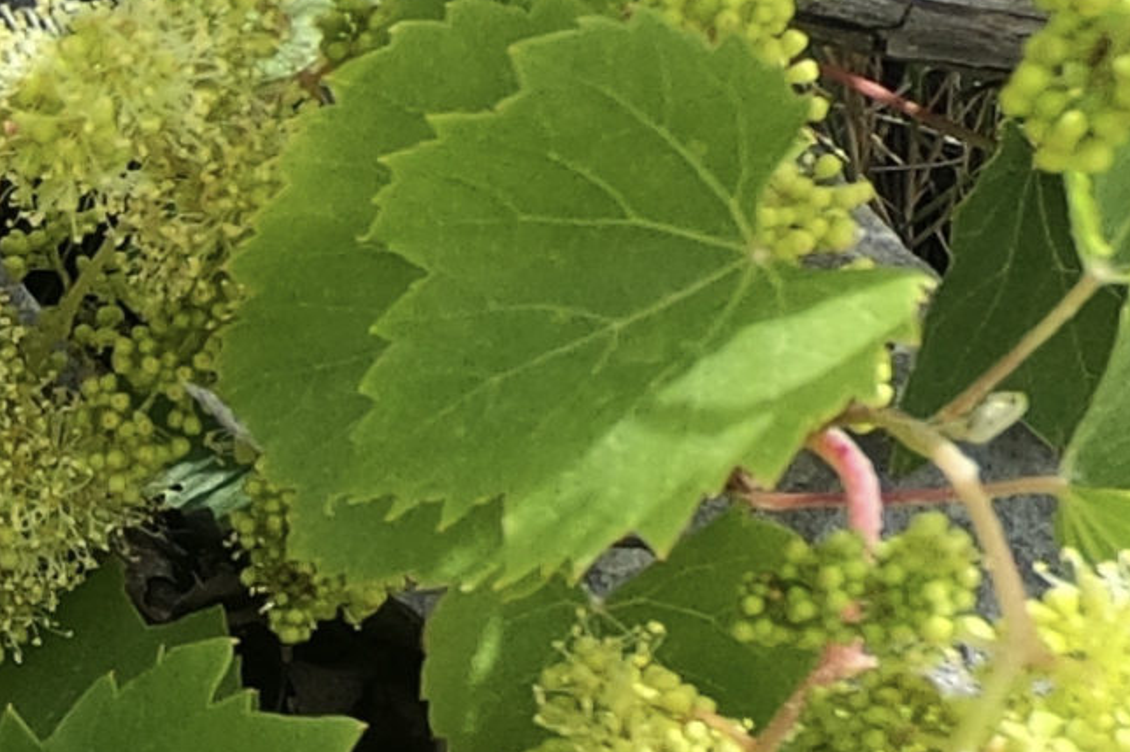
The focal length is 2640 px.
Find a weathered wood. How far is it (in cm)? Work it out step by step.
Location: (927, 13)
Opposite edges: (799, 4), (1043, 20)
Span in the image = √((1043 - 799)² + (20 - 4)²) = 245 px
True span ≈ 5.4 cm
Distance = focal length × true span / span in the image = 2640 × 5.4 / 245 = 58.2 cm
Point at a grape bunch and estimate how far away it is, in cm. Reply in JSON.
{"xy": [779, 44], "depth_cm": 42.6}
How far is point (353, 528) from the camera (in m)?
0.474
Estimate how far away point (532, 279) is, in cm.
41.7
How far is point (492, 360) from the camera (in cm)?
41.6
